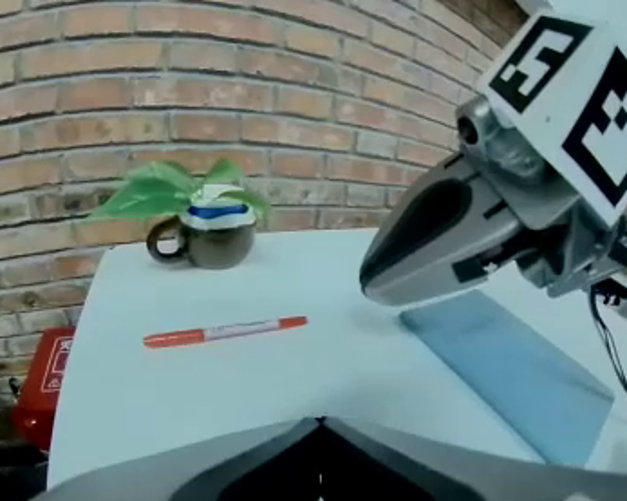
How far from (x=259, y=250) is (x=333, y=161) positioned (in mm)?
293

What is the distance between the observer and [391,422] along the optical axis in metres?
0.16

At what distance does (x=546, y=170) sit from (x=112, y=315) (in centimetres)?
33.7

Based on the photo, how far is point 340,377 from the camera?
0.20 meters

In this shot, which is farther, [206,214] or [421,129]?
[421,129]

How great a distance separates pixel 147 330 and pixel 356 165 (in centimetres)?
52.7

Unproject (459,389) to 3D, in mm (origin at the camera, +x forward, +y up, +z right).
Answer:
(191, -114, 123)

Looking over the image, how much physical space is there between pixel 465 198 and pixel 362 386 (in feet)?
0.50

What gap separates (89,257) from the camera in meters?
0.43

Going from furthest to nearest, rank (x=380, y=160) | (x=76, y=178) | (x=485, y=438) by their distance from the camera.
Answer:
(x=380, y=160) > (x=76, y=178) > (x=485, y=438)

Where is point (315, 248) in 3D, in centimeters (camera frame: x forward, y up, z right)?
(41.9, 0.3, 0.3)

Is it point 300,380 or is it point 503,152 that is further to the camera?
point 300,380

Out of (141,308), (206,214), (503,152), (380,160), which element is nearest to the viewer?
(503,152)

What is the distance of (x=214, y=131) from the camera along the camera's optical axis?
1.490ft

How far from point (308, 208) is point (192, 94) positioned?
313mm

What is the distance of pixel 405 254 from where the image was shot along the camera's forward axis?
0.16 m

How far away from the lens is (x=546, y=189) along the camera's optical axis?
10.5cm

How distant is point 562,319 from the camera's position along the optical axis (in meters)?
0.32

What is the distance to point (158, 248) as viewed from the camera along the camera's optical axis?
1.002 feet

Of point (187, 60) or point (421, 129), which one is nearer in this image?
point (187, 60)

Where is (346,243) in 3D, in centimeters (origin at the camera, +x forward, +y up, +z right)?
(45.3, 1.3, 5.4)

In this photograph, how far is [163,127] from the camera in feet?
1.36

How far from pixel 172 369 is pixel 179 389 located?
20mm
